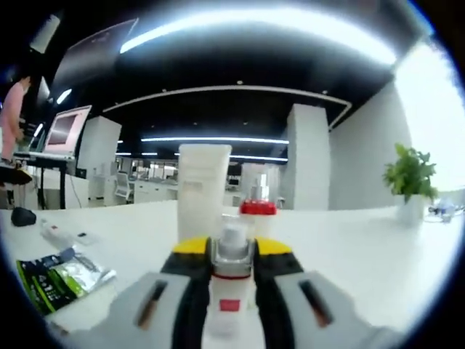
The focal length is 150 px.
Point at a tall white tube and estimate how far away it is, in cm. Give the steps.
Pixel: (203, 190)
Edges: (177, 192), (224, 193)
Apparent size = √((224 - 177)² + (193 - 192)²) = 47 px
Real size ≈ 5.0 cm
Depth = focal length · real size / apparent size = 150 · 5.0 / 47 = 16.0 cm
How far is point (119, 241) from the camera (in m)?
0.24
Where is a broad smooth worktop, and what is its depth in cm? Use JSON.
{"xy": [349, 247], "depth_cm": 26.6}
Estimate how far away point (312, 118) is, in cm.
257.1
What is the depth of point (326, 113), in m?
2.81
